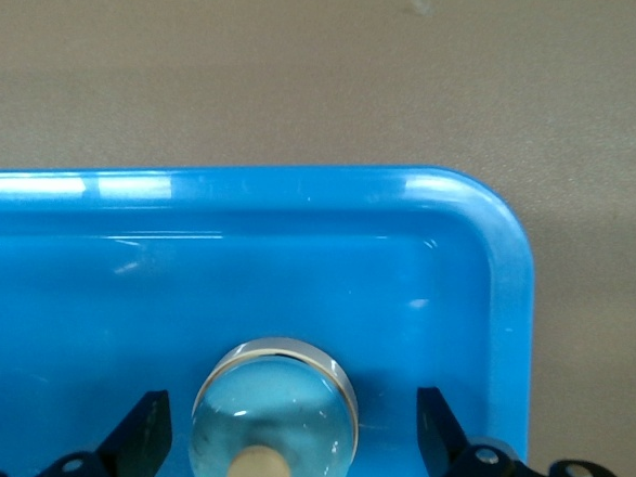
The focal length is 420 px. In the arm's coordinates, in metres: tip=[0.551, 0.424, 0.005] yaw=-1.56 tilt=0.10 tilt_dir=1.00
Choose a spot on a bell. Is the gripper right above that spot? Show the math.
Bell: pixel (273, 433)
Where the gripper would land: (293, 396)
Gap right in the picture ≈ -0.003 m
Gap up in the picture ≈ 0.001 m
Picture right, in the arm's axes = (cos(yaw), sin(yaw)) = (cos(-1.56), sin(-1.56)) = (0.011, -1.000)
Picture up, in the arm's axes = (-sin(yaw), cos(yaw)) = (1.000, 0.011)
Move = gap right · picture right + gap up · picture up = -0.003 · (0.011, -1.000) + 0.001 · (1.000, 0.011) = (0.001, 0.003) m
New position = tip + move = (0.551, 0.424) + (0.001, 0.003) = (0.552, 0.427) m
Length of the move = √(0.001² + 0.003²) = 0.003 m
Lined up (within 0.02 m)? 0.003 < 0.02, so yes
